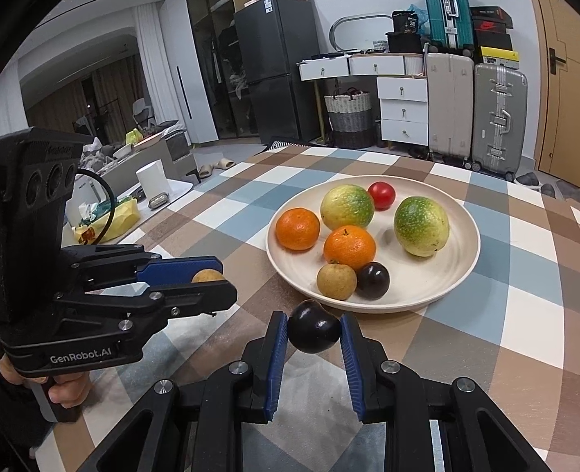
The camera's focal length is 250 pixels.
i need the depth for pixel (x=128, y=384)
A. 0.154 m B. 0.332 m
A.
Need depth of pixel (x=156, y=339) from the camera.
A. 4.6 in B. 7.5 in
B.
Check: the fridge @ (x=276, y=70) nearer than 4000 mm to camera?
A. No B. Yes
B.
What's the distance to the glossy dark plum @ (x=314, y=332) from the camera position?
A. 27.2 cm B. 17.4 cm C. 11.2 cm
C.
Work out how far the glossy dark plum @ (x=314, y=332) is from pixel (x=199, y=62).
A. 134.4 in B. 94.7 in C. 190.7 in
A.
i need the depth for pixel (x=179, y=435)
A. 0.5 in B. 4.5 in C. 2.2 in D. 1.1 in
C.
